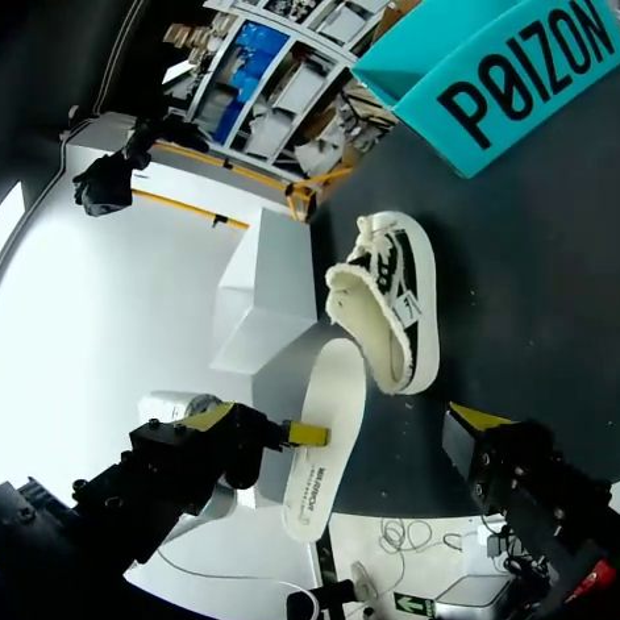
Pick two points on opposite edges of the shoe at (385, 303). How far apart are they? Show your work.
Real size ≈ 13.7 cm
Edge pixels: (325, 306), (434, 301)
Size in pixels = √((434 − 325)² + (306 − 301)²) = 109 px
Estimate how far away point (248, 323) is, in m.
0.536
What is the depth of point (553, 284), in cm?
21.9
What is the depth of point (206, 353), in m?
1.501
